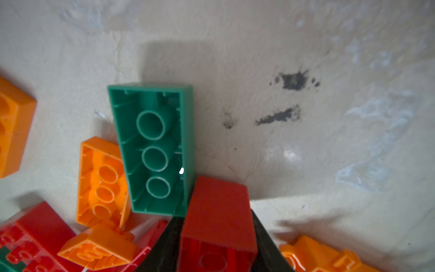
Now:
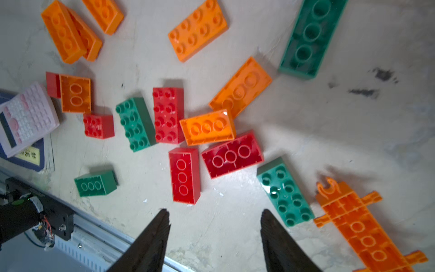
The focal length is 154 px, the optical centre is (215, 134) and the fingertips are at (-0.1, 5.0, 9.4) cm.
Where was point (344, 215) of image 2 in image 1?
out of view
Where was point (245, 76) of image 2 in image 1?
[98, 171]
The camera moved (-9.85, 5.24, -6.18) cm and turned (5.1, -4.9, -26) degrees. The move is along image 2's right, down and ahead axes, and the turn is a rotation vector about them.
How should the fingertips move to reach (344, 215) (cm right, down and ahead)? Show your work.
In image 1: out of view, so can't triangulate
Estimated depth ≈ 14.6 cm
Right of the camera ≈ 12.4 cm
Down from the camera ≈ 7.2 cm
Offset = (right, down, depth) - fingertips = (12.4, 7.2, 14.6) - (-0.1, 5.0, 9.4) = (12.5, 2.2, 5.2) cm
Between the fingers? no
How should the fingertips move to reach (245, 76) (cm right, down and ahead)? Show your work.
In image 1: (98, 171)
Lens distortion: small
Corrected for the turn = (98, 171) rotated by (-5.1, 4.9, 26) degrees = (109, 133)
Disparity in x = 109 - 245 = -136 px
Pixels from centre = 109 - 215 = -106 px
Depth = (focal length * move right - pixels from centre * move ahead) / disparity = (154 * (-9.85) - (-106) * (-6.18)) / (-136) = (-1516.9 - 655.08) / (-136) = -2171.98 / (-136) = 16.0 cm
Right of the camera ≈ 3.2 cm
Down from the camera ≈ -5.7 cm
Offset = (right, down, depth) - fingertips = (3.2, -5.7, 16.0) - (-0.1, 5.0, 9.4) = (3.3, -10.7, 6.6) cm
Between the fingers? no
